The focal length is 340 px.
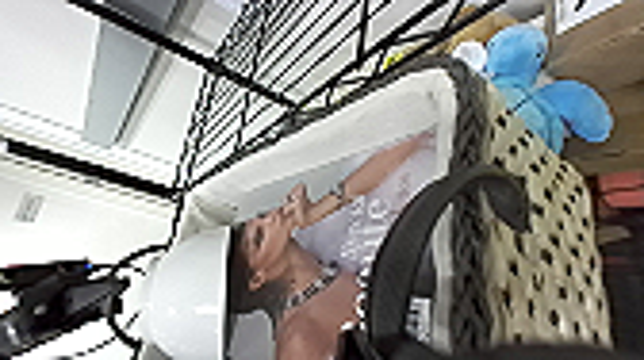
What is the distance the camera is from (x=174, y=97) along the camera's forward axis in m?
1.047

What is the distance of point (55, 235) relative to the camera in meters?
2.277

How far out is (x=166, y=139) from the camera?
4.344 ft

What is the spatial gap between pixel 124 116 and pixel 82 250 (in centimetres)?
169.9

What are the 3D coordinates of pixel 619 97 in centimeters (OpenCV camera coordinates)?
(37.6, -10.5, 40.8)

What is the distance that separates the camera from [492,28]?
48.7 centimetres

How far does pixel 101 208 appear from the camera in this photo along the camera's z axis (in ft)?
7.815

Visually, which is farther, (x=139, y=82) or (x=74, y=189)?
(x=74, y=189)

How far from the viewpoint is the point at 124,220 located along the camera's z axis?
2443 millimetres

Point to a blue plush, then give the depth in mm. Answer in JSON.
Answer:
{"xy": [542, 90], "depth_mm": 417}

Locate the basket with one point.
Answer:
[546, 220]

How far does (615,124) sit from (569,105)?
0.201ft

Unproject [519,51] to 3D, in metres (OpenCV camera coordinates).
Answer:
(0.252, -0.161, 0.406)

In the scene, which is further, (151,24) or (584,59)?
(151,24)

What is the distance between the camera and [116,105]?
42.08 inches

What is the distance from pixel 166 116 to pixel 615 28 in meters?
1.156

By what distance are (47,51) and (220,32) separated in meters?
0.500

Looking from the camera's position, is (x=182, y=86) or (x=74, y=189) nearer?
(x=182, y=86)

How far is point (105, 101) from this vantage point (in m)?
1.057
